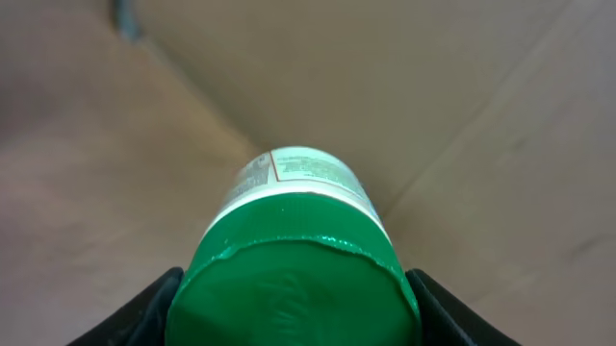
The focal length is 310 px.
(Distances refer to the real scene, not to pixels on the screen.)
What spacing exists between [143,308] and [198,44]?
523 millimetres

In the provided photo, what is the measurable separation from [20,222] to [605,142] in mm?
545

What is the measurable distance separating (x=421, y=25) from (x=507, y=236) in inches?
8.48

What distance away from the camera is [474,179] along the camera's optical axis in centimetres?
29.5

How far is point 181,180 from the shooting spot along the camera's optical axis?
0.430 m

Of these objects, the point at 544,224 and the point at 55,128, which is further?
the point at 55,128

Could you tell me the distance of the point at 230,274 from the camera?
2.79 inches

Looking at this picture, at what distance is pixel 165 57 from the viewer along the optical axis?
60.2 cm

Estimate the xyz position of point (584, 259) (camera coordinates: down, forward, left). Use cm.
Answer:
(7.5, 26.4, -23.8)

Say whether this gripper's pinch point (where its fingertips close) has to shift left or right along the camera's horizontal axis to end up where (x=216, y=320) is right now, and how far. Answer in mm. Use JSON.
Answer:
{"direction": "left", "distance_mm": 21}

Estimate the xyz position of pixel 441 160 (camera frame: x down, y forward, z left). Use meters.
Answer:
(-0.011, 0.310, -0.135)

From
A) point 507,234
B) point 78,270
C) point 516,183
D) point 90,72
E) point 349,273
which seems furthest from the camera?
point 90,72

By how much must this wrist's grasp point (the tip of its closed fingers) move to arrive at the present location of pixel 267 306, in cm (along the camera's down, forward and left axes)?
(-0.3, -2.2, 0.9)

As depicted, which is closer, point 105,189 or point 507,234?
point 507,234

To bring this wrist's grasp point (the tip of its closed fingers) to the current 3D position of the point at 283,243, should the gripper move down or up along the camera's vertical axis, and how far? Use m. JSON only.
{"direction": "up", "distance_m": 0.019}

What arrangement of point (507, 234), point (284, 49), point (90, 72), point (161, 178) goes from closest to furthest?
1. point (507, 234)
2. point (284, 49)
3. point (161, 178)
4. point (90, 72)

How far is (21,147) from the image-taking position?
1.311 feet

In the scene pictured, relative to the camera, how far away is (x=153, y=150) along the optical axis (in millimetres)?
451

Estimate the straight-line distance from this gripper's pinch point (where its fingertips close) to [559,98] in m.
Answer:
0.241

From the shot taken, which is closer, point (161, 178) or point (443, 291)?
point (443, 291)

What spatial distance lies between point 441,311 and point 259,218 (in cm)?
4.8

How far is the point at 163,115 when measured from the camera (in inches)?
19.69

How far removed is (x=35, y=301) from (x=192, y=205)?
0.580 ft

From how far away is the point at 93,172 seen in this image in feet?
1.324

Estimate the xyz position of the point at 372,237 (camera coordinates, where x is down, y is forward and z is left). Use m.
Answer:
(0.017, 0.082, -0.018)

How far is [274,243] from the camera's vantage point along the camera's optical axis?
0.071 m

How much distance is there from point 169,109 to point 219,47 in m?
0.132
